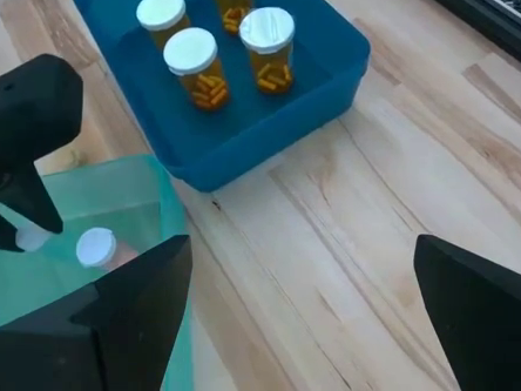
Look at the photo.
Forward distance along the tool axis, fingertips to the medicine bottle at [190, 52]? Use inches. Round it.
9 in
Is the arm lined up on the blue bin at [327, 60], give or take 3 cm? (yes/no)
no
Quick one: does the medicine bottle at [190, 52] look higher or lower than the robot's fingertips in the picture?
higher
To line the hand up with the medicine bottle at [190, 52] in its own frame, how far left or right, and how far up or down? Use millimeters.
73 mm to the left; 48 mm up
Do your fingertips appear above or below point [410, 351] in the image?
above
